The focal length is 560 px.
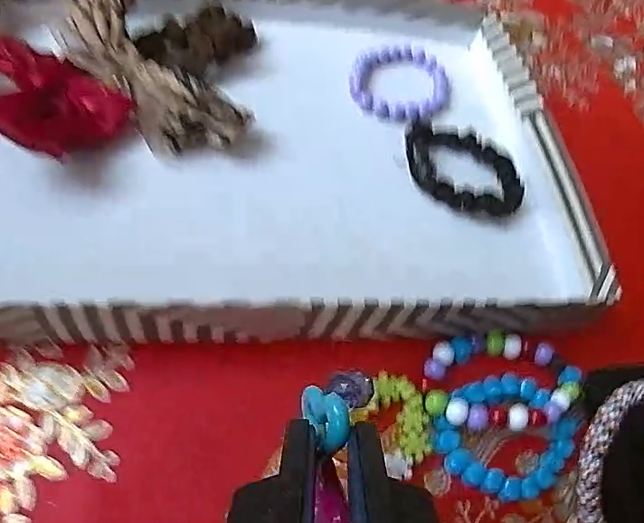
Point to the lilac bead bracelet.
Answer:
[393, 80]

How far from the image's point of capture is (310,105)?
1.009ft

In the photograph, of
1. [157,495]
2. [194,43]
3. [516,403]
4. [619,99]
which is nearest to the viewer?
[157,495]

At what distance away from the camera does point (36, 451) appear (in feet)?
0.618

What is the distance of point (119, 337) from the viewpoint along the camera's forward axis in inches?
8.24

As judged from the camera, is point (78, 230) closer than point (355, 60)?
Yes

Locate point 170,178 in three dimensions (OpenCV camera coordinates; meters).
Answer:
(-0.073, -0.041, 0.263)

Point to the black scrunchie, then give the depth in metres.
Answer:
[462,170], 0.305 metres

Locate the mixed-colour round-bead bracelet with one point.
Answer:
(492, 348)

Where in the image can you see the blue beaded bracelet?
(499,439)

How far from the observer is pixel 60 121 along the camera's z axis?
0.242 m

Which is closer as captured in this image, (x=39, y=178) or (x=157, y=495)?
(x=157, y=495)

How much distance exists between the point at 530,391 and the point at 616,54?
1.209 ft

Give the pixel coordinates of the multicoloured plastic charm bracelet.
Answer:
(329, 416)

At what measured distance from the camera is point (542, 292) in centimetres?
27.2

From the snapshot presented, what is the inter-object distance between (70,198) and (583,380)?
259 mm

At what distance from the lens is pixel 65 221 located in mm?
240

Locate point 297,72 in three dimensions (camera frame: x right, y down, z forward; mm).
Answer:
(-15, -113, 320)

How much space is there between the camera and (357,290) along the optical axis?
0.826 ft

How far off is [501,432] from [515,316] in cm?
5.2

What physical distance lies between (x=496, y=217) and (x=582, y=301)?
78mm

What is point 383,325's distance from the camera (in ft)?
0.735
